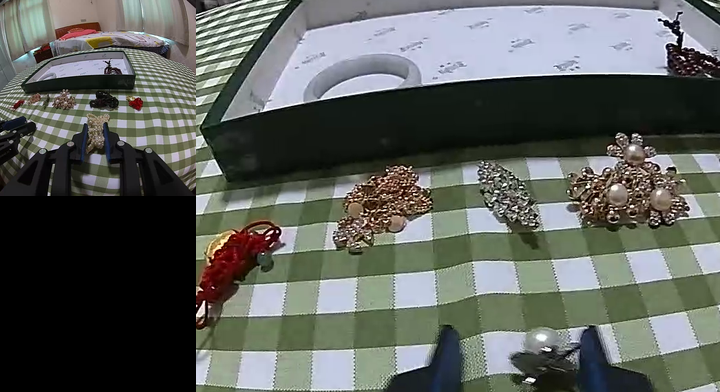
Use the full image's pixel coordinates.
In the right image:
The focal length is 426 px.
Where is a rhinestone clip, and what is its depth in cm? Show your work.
Location: (509, 204)
Edge pixels: (492, 213), (524, 182)
Size in the image = sqrt((524 - 492)**2 + (213 - 182)**2) = 45 px
Real size ~ 1.8 cm
Depth = focal length * real size / size in the image = 426 * 1.8 / 45 = 17.0 cm
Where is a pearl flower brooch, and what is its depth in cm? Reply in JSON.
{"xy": [627, 193], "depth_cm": 16.3}
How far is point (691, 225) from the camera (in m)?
0.170
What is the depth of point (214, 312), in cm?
12.9
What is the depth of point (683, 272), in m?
0.153
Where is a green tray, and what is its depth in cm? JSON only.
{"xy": [507, 114], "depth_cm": 18.3}
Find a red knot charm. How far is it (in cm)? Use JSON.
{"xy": [232, 265], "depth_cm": 13.5}
